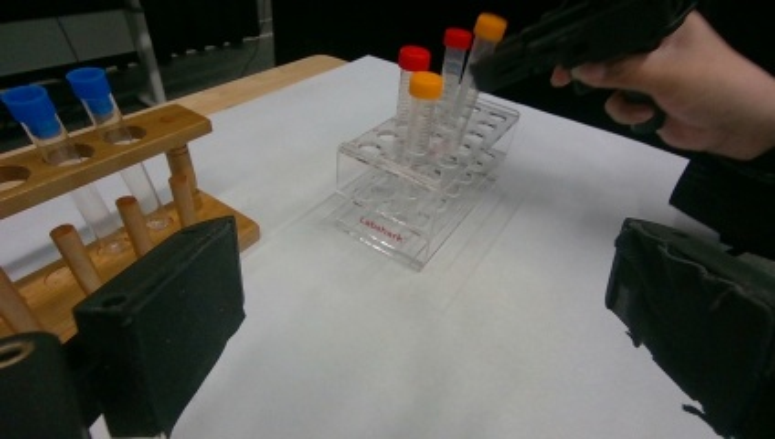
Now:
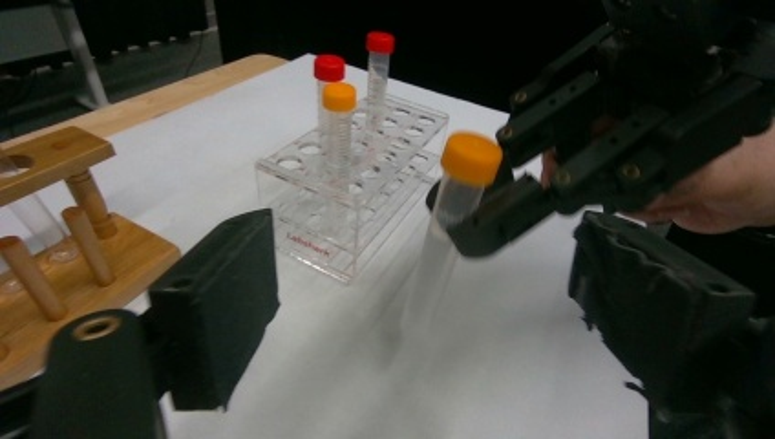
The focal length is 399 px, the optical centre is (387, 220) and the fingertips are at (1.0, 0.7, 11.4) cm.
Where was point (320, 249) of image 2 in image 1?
[393, 234]
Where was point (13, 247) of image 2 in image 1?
[130, 206]
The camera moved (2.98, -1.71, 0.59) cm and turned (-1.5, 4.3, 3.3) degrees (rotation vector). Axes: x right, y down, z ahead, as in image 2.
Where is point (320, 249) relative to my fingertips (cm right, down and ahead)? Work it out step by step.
In image 1: (393, 234)
Lens distortion: small
Without the rotation = (393, 234) rotated by (1.5, -4.3, -3.3) degrees = (364, 224)
Shift in x = 364 - 320 = 44 px
Pixels from centre = 364 - 387 = -23 px
Depth = (focal length · move right - pixels from centre · move ahead) / shift = (399 · 2.98 - (-23) · 0.59) / 44 = (1189.02 - (-13.57)) / 44 = 1202.59 / 44 = 27.3 cm
Right of the camera = (x - centre x) · depth / focal length = (320 - 387) · 27.3 / 399 = -4.6 cm
Down from the camera = (y - centre y) · depth / focal length = (249 - 220) · 27.3 / 399 = 2.0 cm
From the fingertips = (right, down, depth) - fingertips = (-4.6, 2.0, 27.3) - (1.0, 0.7, 11.4) = (-5.6, 1.3, 15.9) cm
If I closed now, would that point be between the fingertips? no
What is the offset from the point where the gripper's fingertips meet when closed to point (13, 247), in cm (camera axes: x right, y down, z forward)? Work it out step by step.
In image 1: (130, 206)
Lens distortion: small
Without the rotation = (130, 206) rotated by (1.5, -4.3, -3.3) degrees = (84, 211)
Shift in x = 84 - 13 = 71 px
Pixels from centre = 84 - 387 = -303 px
Depth = (focal length · move right - pixels from centre · move ahead) / shift = (399 · 2.98 - (-303) · 0.59) / 71 = (1189.02 - (-178.77)) / 71 = 1367.79 / 71 = 19.3 cm
Right of the camera ≈ -18.3 cm
Down from the camera ≈ 1.4 cm
From the fingertips = (right, down, depth) - fingertips = (-18.3, 1.4, 19.3) - (1.0, 0.7, 11.4) = (-19.3, 0.7, 7.9) cm
If I closed now, would that point be between the fingertips? no
